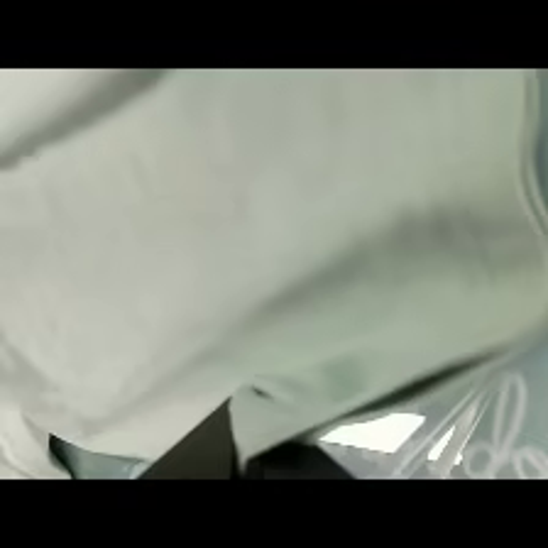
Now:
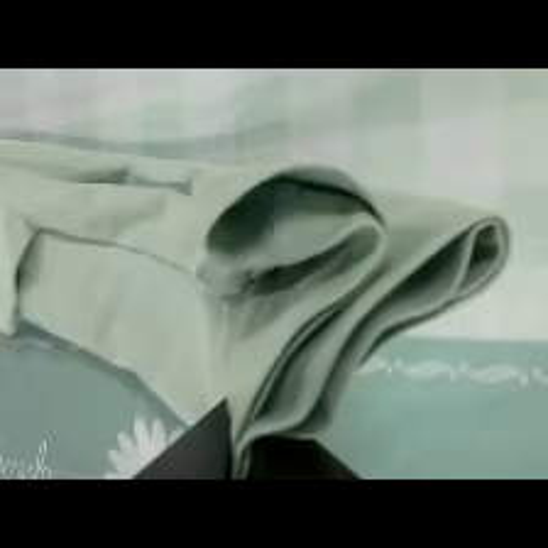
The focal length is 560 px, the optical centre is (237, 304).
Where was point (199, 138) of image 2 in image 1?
out of view
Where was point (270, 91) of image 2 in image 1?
out of view
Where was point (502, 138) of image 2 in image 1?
out of view
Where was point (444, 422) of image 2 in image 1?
out of view
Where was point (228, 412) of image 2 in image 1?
on the gripper
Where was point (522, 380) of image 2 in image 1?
out of view
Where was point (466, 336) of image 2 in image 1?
out of view
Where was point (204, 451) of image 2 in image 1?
on the gripper
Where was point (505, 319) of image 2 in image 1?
out of view
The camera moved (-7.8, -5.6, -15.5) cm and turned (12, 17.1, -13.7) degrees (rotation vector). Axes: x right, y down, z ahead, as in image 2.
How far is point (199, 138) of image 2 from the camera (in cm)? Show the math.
Same point in image 1: out of view, so can't triangulate
Depth by eye ≈ 37.5 cm
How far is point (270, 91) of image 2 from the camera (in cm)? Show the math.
Same point in image 1: out of view, so can't triangulate
Depth by eye ≈ 34.3 cm
